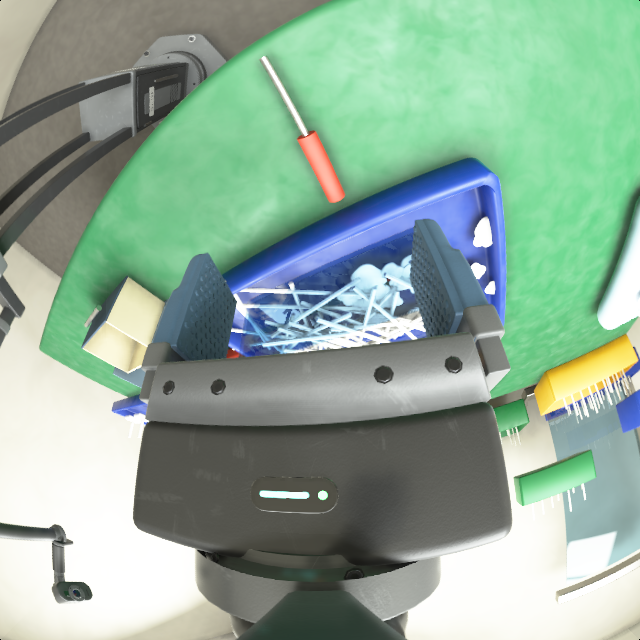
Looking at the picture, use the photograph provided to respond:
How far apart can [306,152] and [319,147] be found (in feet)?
0.045

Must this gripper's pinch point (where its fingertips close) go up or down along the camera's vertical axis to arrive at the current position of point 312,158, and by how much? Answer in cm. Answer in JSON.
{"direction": "up", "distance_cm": 13.0}

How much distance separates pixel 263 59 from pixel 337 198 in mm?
164

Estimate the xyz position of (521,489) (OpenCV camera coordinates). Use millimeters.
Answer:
(813, 684, 733)

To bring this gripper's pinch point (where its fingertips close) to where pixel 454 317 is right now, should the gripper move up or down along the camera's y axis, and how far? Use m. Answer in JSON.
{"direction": "down", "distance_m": 0.026}

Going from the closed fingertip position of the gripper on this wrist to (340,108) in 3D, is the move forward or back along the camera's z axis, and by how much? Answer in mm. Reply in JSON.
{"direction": "forward", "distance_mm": 77}

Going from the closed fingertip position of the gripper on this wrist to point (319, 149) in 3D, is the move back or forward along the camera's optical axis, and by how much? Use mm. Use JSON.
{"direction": "forward", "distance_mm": 99}

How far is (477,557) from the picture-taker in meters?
0.960

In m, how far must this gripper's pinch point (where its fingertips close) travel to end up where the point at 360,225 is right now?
0.162

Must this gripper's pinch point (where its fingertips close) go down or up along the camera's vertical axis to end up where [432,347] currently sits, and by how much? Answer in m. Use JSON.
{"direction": "down", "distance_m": 0.034}

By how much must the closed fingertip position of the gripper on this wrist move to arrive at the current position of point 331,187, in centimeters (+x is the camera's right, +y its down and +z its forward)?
(1.5, -11.1, 13.2)

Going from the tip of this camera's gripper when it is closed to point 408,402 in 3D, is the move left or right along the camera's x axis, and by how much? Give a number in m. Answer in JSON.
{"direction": "right", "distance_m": 0.023}

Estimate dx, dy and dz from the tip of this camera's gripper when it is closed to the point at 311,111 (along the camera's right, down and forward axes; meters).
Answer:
(-0.005, -0.173, 0.079)

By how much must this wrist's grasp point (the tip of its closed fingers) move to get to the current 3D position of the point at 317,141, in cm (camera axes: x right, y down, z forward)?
(0.1, -14.3, 9.3)

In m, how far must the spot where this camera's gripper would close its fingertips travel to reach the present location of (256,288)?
0.259

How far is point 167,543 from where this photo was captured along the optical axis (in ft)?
4.368

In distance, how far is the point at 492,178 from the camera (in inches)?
8.25

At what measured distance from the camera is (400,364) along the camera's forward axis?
6.3 cm

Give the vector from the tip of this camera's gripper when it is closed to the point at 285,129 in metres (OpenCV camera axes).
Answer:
(-0.031, -0.161, 0.094)
